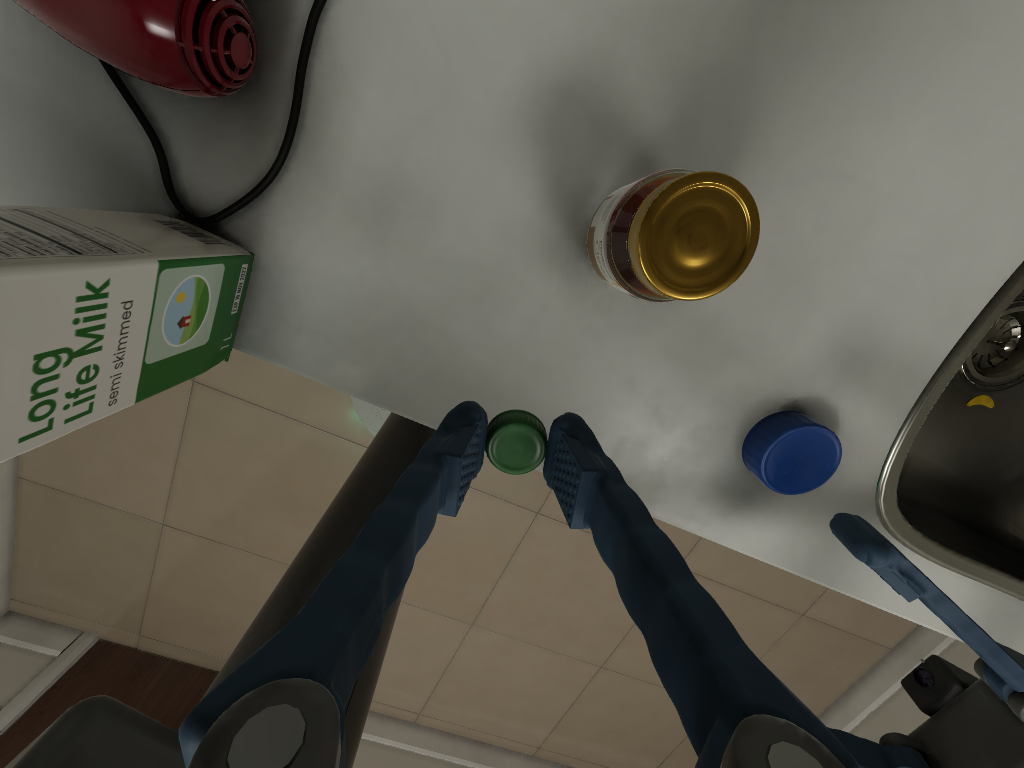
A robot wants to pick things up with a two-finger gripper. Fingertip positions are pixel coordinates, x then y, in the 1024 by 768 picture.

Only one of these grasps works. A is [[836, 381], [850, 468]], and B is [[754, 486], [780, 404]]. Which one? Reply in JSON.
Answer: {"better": "B", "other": "misses"}

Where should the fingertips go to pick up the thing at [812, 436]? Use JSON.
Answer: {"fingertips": [[745, 483], [824, 409]]}

